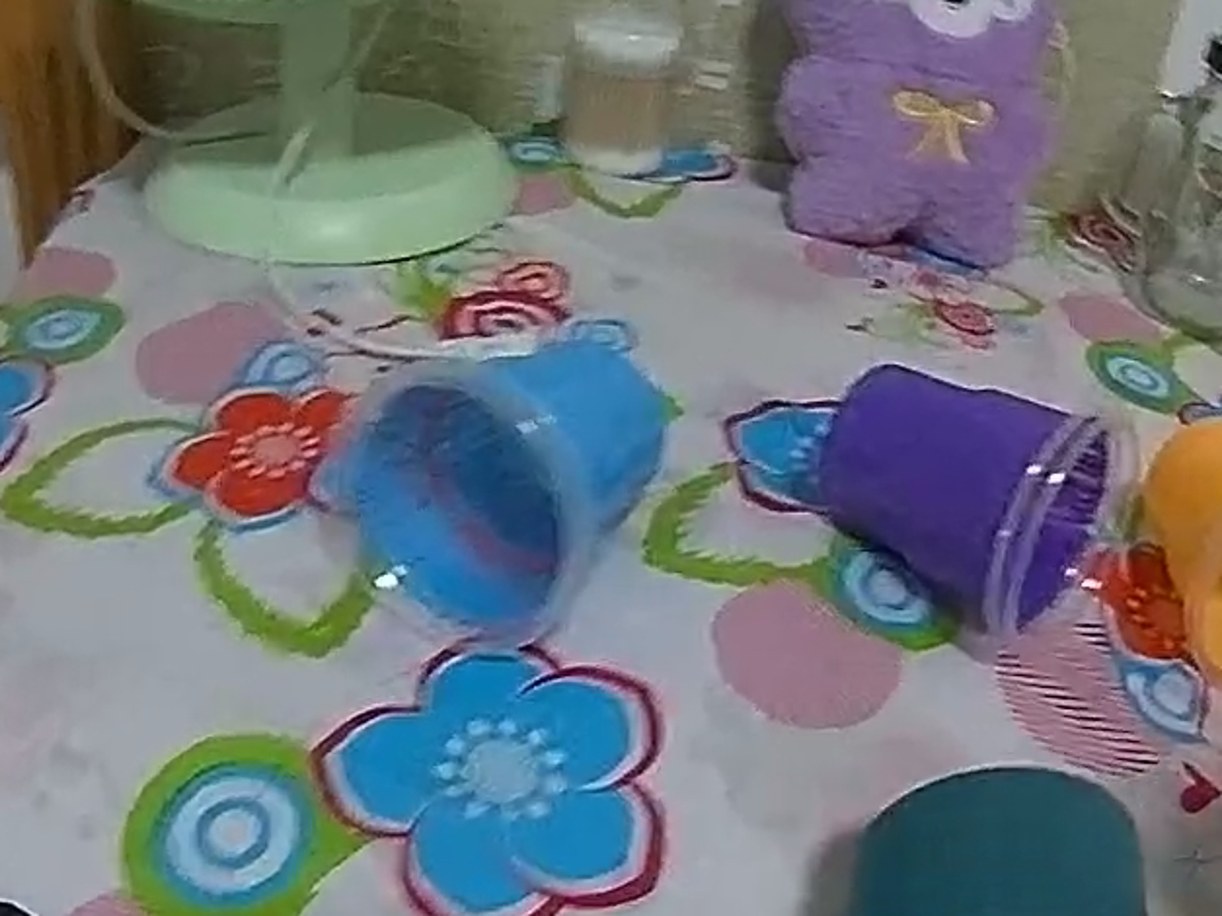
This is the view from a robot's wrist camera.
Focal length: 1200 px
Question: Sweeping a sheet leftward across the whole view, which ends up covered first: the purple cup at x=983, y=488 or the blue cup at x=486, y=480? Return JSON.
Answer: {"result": "the purple cup"}

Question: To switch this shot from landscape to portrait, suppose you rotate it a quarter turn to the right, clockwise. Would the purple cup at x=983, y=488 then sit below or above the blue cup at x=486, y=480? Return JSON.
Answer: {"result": "below"}

